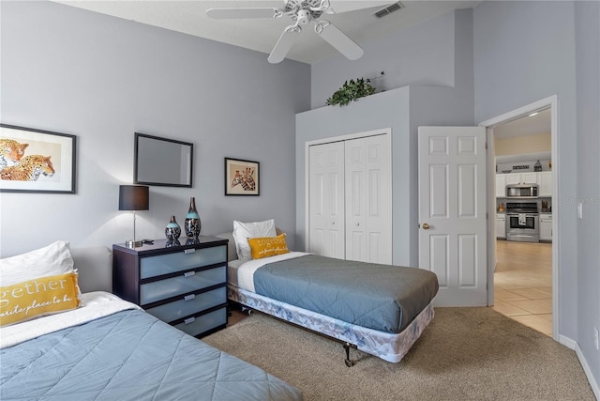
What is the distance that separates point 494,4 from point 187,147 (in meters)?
3.84

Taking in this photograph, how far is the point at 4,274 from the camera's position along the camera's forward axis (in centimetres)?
191

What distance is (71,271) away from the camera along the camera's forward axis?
2.16 m

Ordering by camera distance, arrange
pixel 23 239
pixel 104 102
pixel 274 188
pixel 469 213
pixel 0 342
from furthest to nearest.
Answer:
pixel 274 188 > pixel 469 213 > pixel 104 102 > pixel 23 239 > pixel 0 342

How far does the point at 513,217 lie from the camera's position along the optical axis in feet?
28.8

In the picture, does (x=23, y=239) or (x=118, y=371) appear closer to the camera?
(x=118, y=371)

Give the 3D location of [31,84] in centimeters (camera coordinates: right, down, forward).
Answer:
(-221, -96, 247)

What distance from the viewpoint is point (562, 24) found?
2.60 meters

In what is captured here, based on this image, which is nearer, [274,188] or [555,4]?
[555,4]

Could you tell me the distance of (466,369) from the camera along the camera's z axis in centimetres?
221

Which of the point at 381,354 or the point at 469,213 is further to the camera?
the point at 469,213

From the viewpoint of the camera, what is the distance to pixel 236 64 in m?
3.94

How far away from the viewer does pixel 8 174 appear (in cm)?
235

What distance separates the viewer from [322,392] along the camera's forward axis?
1979mm

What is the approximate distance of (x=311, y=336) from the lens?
9.05 feet

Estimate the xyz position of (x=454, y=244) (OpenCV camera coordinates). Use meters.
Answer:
(1.82, 0.52, 3.54)

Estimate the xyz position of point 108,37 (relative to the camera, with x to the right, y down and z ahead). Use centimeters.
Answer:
(-186, -158, 290)

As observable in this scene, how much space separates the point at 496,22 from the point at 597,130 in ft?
6.73

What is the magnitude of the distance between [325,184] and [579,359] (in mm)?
3111

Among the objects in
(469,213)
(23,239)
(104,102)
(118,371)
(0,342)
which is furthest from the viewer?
(469,213)

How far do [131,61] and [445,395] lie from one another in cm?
392

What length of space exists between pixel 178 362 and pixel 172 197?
2319 mm

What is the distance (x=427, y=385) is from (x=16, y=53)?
3.99 metres
